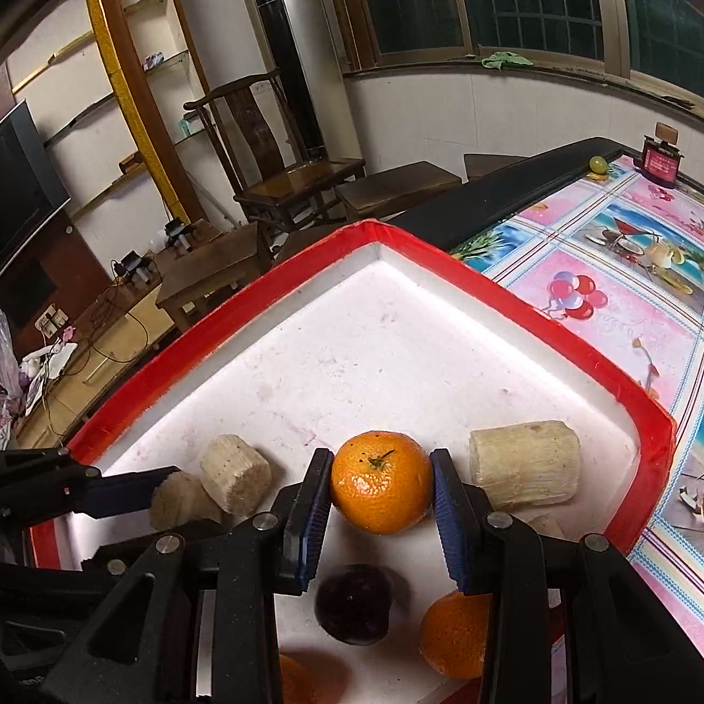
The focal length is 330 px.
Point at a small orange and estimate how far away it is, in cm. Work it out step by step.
Location: (380, 473)
Opposite edges: (331, 483), (432, 483)
Span in pixels = 432 - 331 = 101 px
Physical span: about 3.2 cm
Distance from the camera = focal length * physical span / span in pixels = 330 * 3.2 / 101 = 10.5 cm
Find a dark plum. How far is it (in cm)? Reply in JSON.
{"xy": [353, 600], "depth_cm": 8.7}
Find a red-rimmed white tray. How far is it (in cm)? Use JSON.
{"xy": [369, 331], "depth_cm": 17.7}
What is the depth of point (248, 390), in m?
0.168
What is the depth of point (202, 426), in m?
0.159
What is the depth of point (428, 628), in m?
0.077
